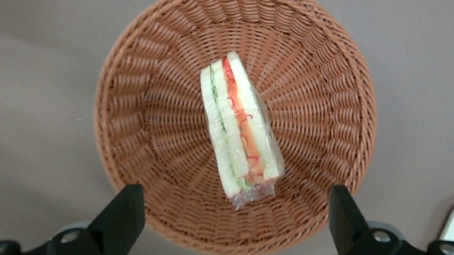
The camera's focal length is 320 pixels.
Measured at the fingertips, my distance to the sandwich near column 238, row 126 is 114 mm.
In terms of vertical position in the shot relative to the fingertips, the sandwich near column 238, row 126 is further up.
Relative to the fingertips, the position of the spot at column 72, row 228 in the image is lower.
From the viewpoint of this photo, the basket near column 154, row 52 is 349 mm away.
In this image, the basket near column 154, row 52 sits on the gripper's left.
